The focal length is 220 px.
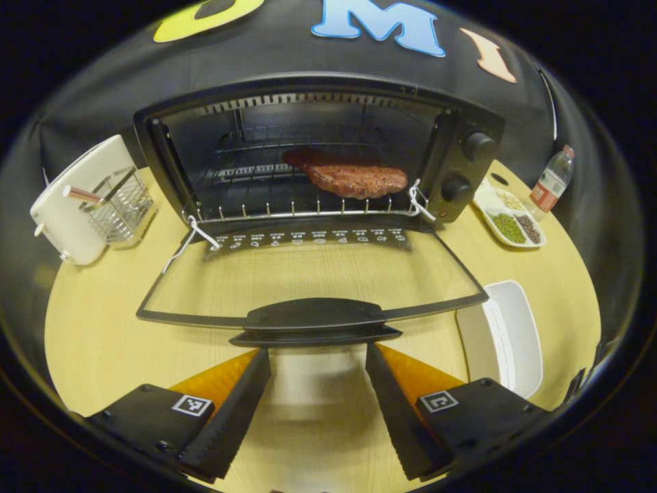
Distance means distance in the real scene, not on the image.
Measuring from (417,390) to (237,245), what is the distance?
217mm

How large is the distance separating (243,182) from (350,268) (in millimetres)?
200

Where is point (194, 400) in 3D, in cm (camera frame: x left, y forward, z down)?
(5.5, 5.6, 7.3)

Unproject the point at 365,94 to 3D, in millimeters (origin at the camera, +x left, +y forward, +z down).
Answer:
(-32, 133, -137)

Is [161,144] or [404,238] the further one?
[404,238]

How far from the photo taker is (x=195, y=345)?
0.509 feet

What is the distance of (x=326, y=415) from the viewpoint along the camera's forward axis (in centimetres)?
12.3

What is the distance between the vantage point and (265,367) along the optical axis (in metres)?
0.123

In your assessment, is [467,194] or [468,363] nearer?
[468,363]

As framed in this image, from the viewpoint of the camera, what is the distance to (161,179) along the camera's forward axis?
16.7cm

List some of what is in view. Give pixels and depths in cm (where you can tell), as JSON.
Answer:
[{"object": "food", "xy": [346, 174], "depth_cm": 18.4}, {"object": "wire basket", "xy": [124, 205]}, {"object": "white tray", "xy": [510, 335]}, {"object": "door handle", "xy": [316, 322]}, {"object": "wooden table", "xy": [93, 329]}, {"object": "wire rack", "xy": [257, 198]}]

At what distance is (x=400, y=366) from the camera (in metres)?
0.106

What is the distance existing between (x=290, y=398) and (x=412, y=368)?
101mm

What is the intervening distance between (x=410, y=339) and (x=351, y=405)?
0.083 m

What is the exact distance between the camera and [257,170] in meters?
0.281

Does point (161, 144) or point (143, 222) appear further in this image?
point (143, 222)

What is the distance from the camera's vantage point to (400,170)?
0.199 meters

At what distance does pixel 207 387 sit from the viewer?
7.5 centimetres
